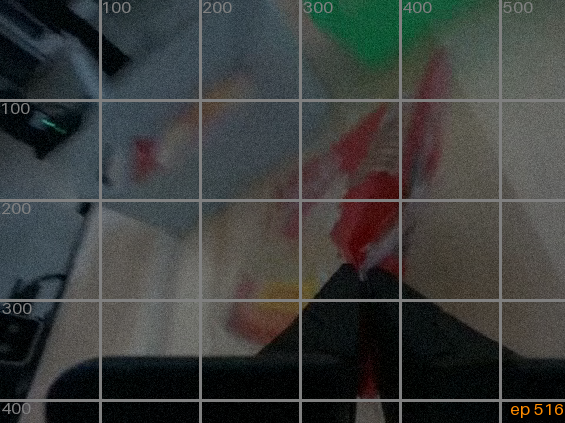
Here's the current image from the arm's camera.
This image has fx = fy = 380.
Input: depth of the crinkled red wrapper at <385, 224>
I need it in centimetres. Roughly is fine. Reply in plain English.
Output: Estimated at 11 cm.
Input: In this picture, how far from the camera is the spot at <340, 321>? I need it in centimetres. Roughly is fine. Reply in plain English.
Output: Looks like 7 cm.
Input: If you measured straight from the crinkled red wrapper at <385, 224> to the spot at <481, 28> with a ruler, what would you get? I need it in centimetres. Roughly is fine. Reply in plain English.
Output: I get 19 cm.
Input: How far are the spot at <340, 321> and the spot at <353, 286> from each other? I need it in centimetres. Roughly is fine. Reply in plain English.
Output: About 2 cm, straight-line.
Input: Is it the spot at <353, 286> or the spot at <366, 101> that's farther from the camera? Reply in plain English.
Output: I'd go with the spot at <366, 101>.
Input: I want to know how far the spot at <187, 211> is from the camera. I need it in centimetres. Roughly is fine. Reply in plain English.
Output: Maybe 30 cm.
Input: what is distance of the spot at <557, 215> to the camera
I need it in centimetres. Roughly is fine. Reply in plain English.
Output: The depth is 15 cm.
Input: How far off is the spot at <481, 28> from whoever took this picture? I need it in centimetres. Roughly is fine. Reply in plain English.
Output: 22 cm, roughly.
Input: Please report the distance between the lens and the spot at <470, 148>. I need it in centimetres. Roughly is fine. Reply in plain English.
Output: It's 19 cm away.
